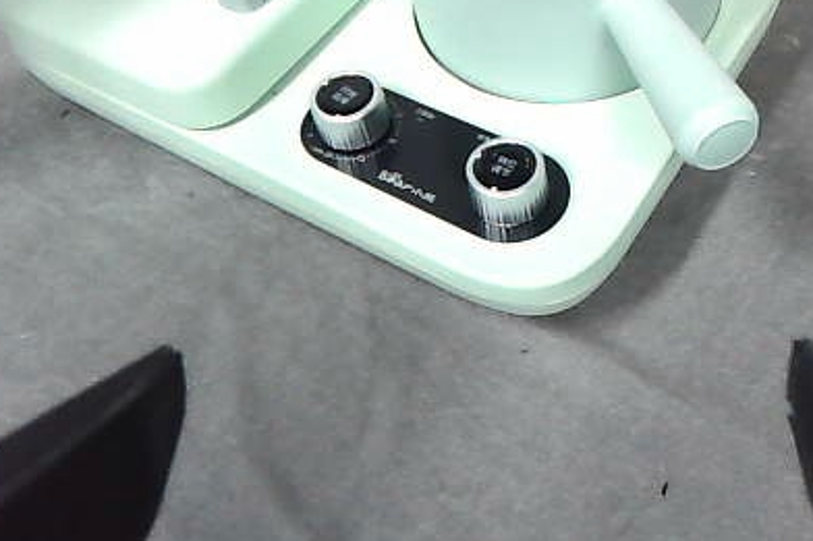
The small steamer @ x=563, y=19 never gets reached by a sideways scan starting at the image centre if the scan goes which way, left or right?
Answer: left
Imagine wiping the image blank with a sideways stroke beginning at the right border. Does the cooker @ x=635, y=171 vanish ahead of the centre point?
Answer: yes
